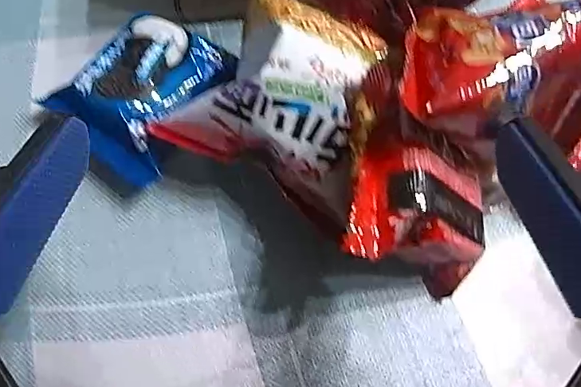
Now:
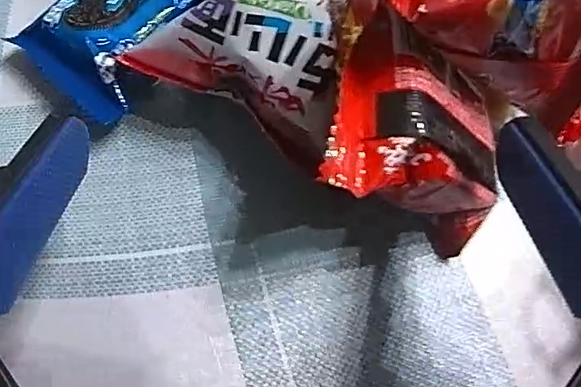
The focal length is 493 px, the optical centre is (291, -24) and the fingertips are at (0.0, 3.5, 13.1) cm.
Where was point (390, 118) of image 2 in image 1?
[399, 193]
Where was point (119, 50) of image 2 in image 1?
[150, 120]
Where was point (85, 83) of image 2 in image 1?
[117, 147]
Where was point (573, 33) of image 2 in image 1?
[556, 109]
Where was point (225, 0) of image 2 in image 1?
[252, 85]
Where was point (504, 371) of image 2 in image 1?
out of view
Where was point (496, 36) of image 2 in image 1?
[489, 122]
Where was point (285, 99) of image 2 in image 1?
[305, 171]
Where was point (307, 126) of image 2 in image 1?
[324, 193]
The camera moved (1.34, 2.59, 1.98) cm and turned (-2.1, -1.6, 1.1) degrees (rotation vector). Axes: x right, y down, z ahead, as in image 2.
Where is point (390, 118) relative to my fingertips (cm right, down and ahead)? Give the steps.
Match in image 1: (399, 193)
Lens distortion: too large to triangulate
Depth ≈ 12.7 cm
Right of the camera ≈ 2.7 cm
Down from the camera ≈ 3.8 cm
From the fingertips = (right, down, depth) - fingertips = (2.7, 3.8, 12.7) - (0.0, 3.5, 13.1) = (2.7, 0.3, -0.4) cm
Would closing now pinch that exact spot? maybe
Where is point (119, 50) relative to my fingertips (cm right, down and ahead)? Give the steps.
Match in image 1: (150, 120)
Lens distortion: too large to triangulate
Depth ≈ 18.2 cm
Right of the camera ≈ -6.7 cm
Down from the camera ≈ 2.9 cm
From the fingertips = (right, down, depth) - fingertips = (-6.7, 2.9, 18.2) - (0.0, 3.5, 13.1) = (-6.7, -0.6, 5.1) cm
Would closing now pinch that exact spot? no
